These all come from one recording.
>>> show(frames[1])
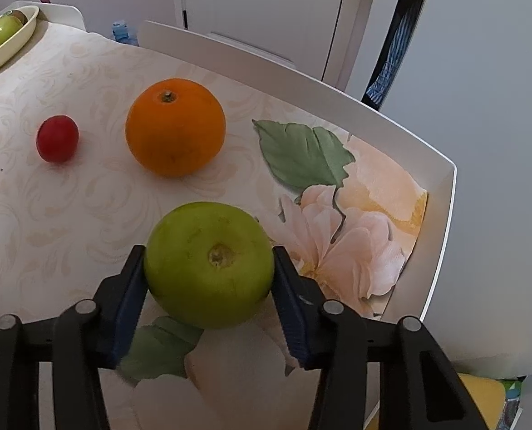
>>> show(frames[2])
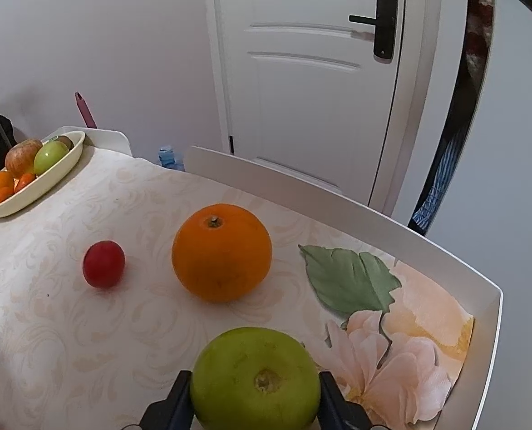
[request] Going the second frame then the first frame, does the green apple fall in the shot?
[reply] no
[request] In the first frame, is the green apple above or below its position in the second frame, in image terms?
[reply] above
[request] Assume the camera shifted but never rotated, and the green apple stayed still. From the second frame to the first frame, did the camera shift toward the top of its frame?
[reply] no
